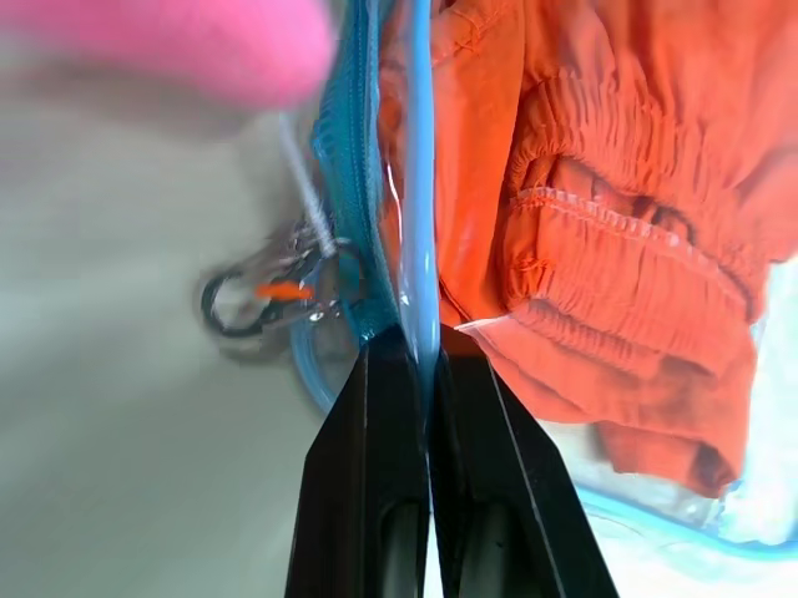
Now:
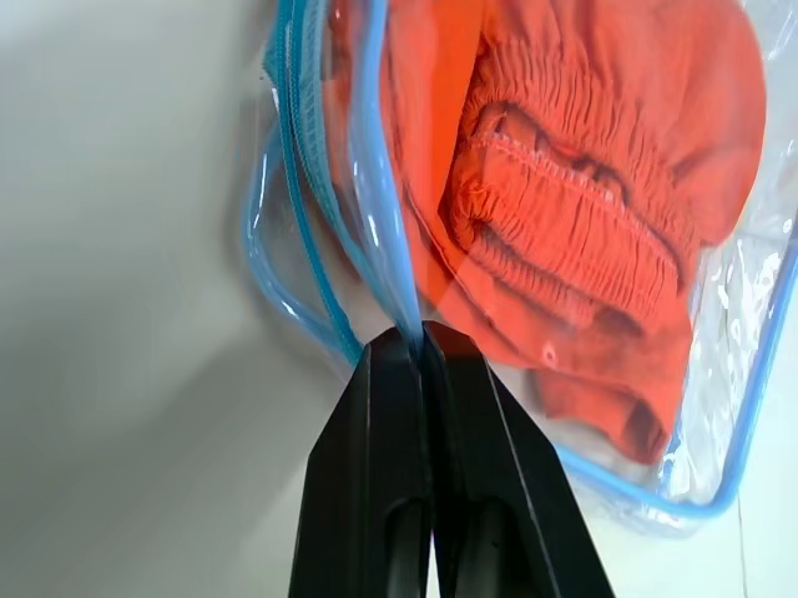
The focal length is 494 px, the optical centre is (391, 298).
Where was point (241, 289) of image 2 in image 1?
hidden
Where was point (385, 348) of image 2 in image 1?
on the gripper
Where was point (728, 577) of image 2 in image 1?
out of view
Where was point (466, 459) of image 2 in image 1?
on the gripper
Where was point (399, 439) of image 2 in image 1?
on the gripper
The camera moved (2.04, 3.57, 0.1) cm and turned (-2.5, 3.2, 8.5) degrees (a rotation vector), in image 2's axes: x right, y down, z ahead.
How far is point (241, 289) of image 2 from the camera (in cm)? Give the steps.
Same point in image 1: hidden, so can't triangulate
Estimated depth ≈ 12.2 cm
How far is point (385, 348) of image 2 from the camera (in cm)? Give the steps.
Same point in image 1: it moves with the camera, so can't triangulate
Estimated depth ≈ 7.9 cm
